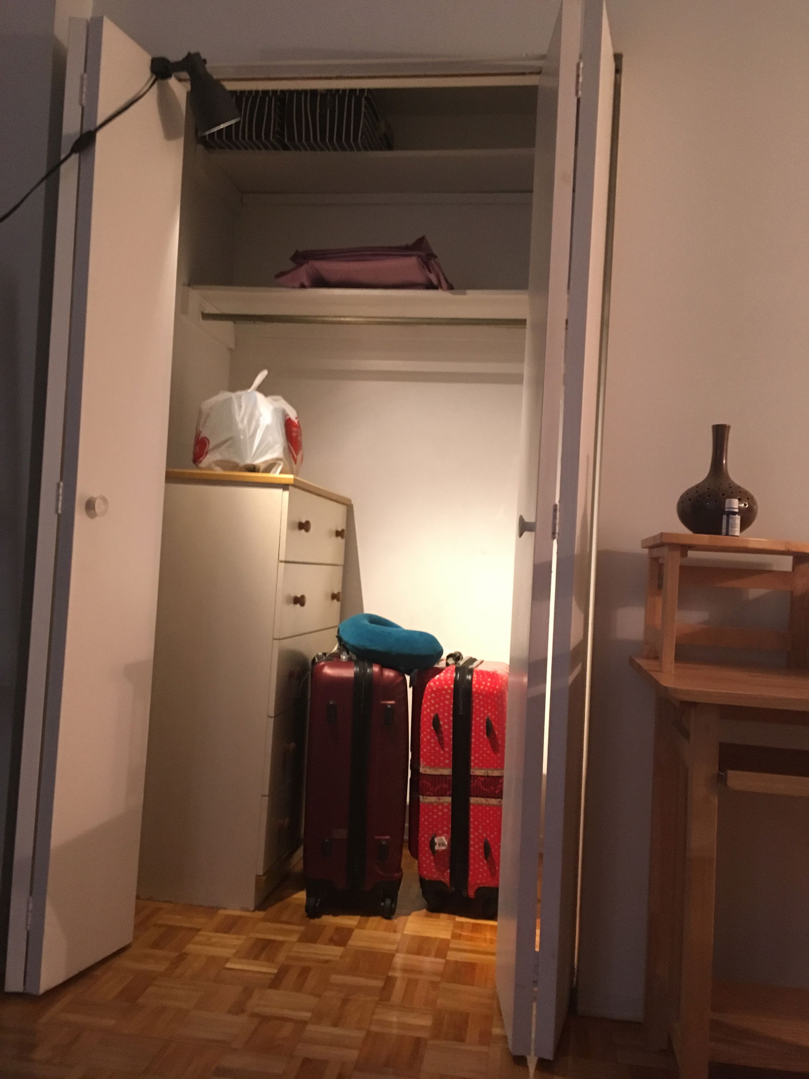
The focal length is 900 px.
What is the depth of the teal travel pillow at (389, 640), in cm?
260.3
